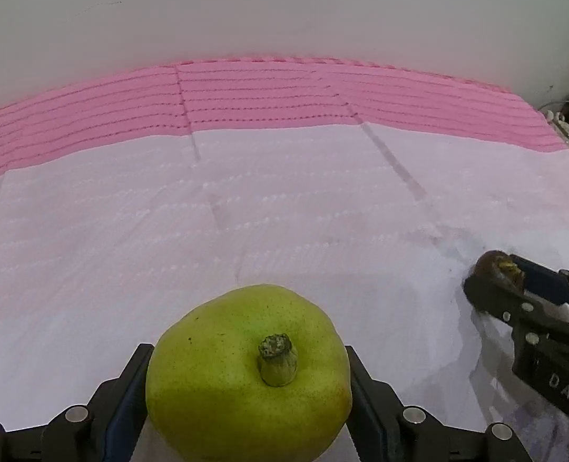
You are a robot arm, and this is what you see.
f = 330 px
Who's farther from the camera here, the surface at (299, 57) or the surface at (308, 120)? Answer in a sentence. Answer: Of the surface at (299, 57) and the surface at (308, 120), the one sitting further away is the surface at (299, 57).
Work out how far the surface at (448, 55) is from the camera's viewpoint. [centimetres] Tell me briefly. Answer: The camera depth at the surface at (448, 55) is 39 cm.
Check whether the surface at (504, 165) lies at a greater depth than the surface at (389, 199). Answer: Yes.
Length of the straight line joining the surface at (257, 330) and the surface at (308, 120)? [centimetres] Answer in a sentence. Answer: As the crow flies, the surface at (257, 330) to the surface at (308, 120) is 22 cm.
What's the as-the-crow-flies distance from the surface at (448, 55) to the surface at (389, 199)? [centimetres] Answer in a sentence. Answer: The 3D distance between the surface at (448, 55) and the surface at (389, 199) comes to 36 cm.
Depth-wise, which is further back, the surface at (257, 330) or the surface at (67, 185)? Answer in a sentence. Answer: In this photo, of the surface at (257, 330) and the surface at (67, 185), the more distant one is the surface at (67, 185).
